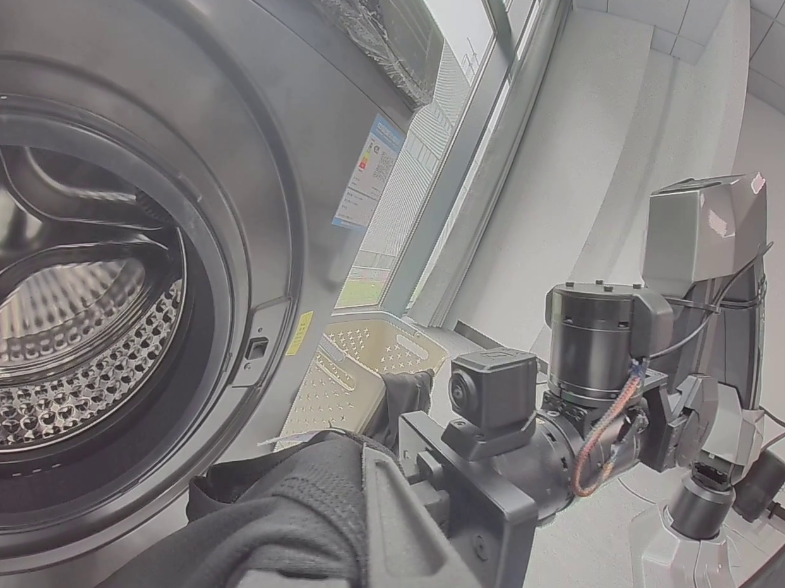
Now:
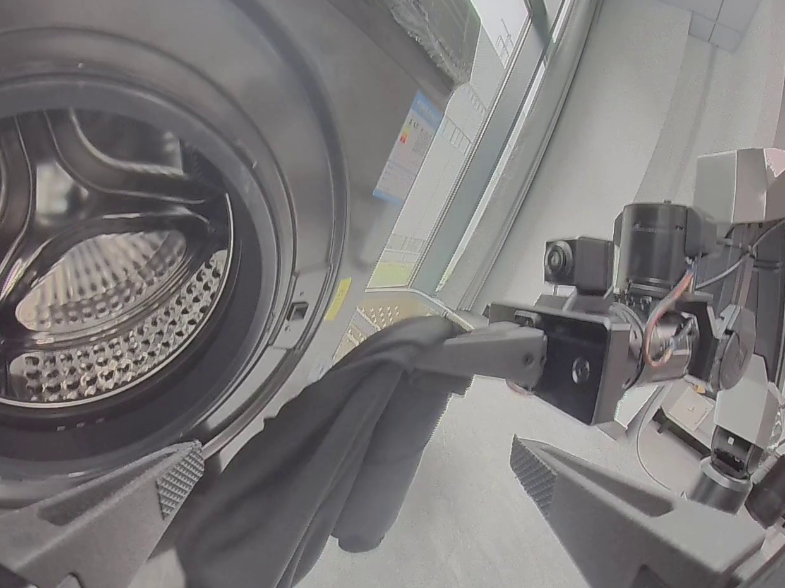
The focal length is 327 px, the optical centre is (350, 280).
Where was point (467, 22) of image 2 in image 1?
[430, 41]
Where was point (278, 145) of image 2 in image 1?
[227, 176]
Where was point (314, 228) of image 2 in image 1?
[271, 261]
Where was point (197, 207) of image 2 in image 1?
[156, 234]
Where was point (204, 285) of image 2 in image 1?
[164, 316]
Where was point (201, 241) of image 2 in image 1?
[161, 270]
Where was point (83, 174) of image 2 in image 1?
[35, 202]
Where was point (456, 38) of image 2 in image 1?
[418, 58]
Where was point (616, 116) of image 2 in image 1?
[579, 131]
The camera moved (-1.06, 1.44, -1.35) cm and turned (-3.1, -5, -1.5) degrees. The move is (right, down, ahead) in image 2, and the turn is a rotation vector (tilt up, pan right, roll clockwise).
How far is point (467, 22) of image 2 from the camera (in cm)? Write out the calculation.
Match in image 1: (430, 41)
Lens distortion: too large to triangulate
Depth by eye ~ 27.1 cm
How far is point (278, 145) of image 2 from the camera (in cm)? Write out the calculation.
Match in image 1: (227, 176)
Lens distortion: too large to triangulate
Depth by eye ~ 22.0 cm
